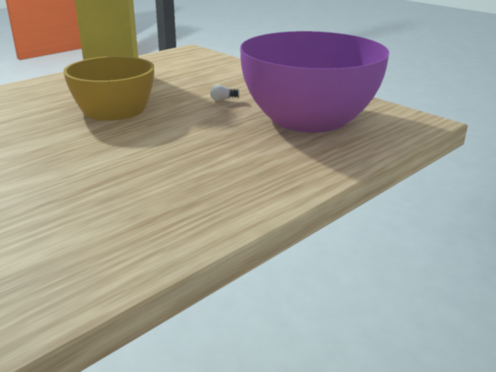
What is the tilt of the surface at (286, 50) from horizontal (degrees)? 80
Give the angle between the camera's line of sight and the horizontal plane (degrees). 29
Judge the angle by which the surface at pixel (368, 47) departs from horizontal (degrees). 88
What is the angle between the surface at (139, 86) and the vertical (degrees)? 11
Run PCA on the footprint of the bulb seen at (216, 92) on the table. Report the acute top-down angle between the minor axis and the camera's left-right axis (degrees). 88
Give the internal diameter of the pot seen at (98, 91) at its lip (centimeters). 10.6
